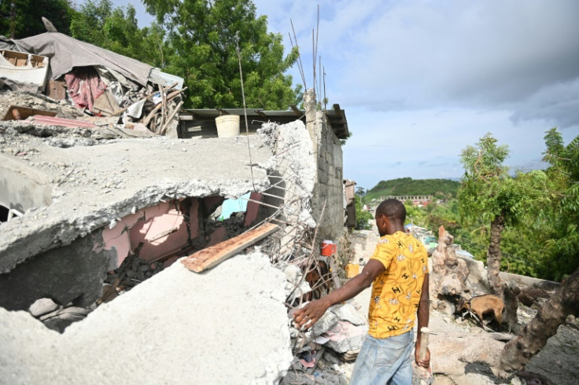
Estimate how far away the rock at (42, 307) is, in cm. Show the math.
Endpoints: (29, 312), (56, 302)
Real size ≈ 27.0 cm
Size in the image = sqrt((56 - 29)^2 + (312 - 302)^2) = 29 px
Focal length ≈ 300 px
Depth = focal length * real size / size in the image = 300 * 27.0 / 29 = 279.3 cm
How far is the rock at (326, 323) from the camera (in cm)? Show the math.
Endpoints: (335, 313), (313, 335)
Real size ≈ 37.5 cm
Size in the image = sqrt((335 - 313)^2 + (335 - 313)^2) = 31 px
Depth = focal length * real size / size in the image = 300 * 37.5 / 31 = 362.9 cm
